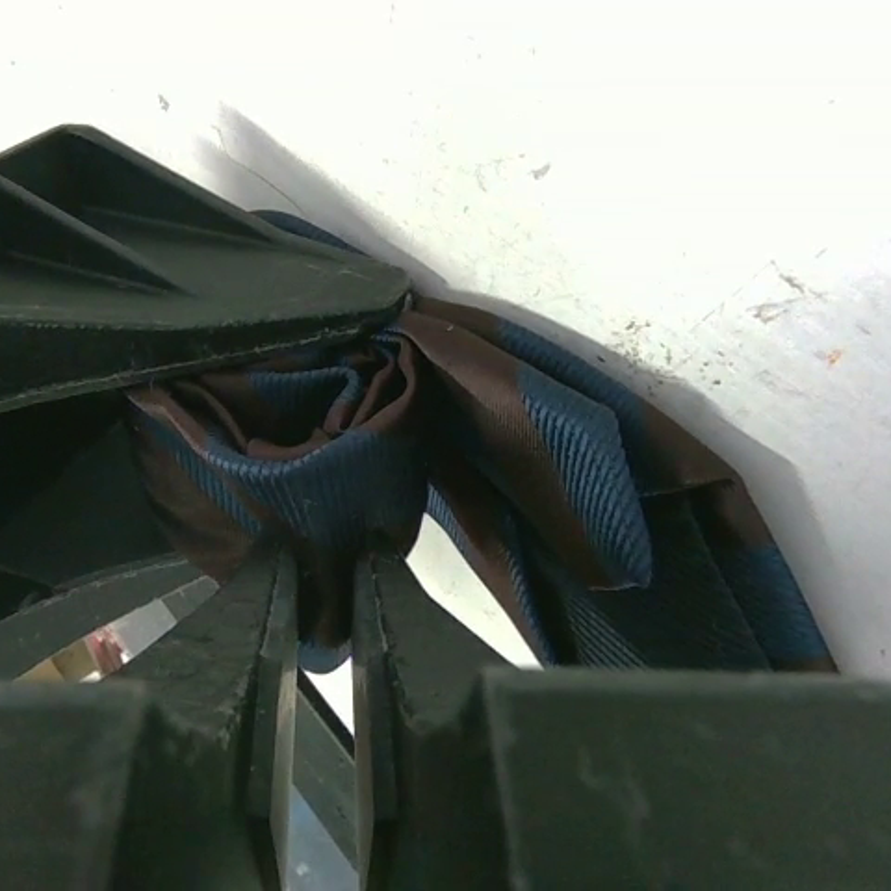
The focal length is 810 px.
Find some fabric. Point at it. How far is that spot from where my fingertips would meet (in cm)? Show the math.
Where the fingertips would meet: pixel (326, 543), depth ≈ 14.9 cm
Fabric: pixel (444, 418), depth ≈ 13.7 cm
Ahead = object depth − fingertip depth = 13.7 − 14.9 = -1.2 cm
Right of the fingertips ≈ 2.0 cm
Down from the fingertips ≈ -2.3 cm
Total distance = √(ahead² + right² + down²) = √((-1.2)² + 2.0² + (-2.3)²) = 3.3 cm
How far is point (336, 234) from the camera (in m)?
0.16
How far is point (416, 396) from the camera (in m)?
0.13
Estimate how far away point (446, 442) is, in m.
0.14
